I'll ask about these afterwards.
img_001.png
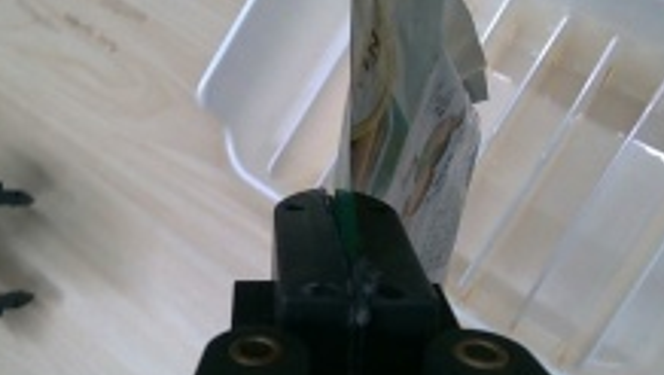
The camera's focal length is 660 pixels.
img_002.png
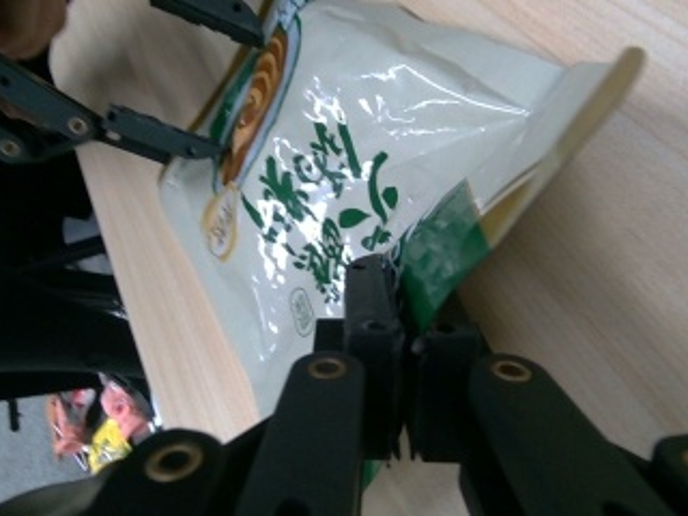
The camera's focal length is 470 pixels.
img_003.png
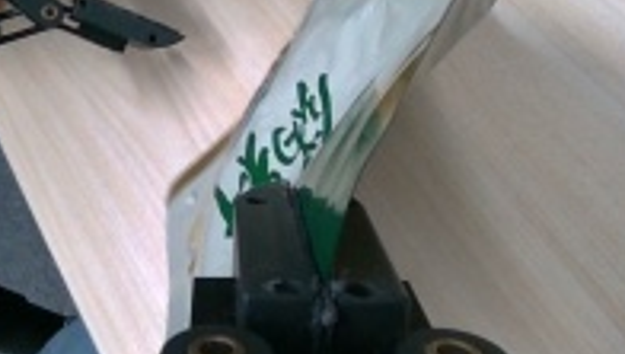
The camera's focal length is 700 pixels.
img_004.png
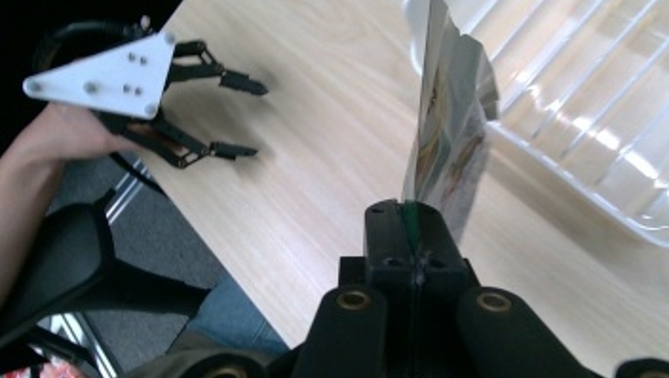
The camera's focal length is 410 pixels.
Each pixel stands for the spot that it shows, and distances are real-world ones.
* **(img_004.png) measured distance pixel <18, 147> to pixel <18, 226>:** 81 mm
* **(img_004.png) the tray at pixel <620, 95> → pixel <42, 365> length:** 1649 mm
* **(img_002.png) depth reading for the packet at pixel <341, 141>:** 136 mm
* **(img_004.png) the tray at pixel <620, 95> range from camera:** 287 mm
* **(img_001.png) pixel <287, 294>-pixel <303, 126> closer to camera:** pixel <287, 294>
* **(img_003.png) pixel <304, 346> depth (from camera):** 79 mm
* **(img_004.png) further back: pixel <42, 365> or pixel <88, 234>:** pixel <42, 365>
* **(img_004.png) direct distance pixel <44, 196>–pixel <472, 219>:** 392 mm
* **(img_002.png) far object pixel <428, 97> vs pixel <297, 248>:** pixel <297, 248>
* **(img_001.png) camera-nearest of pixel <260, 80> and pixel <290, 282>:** pixel <290, 282>
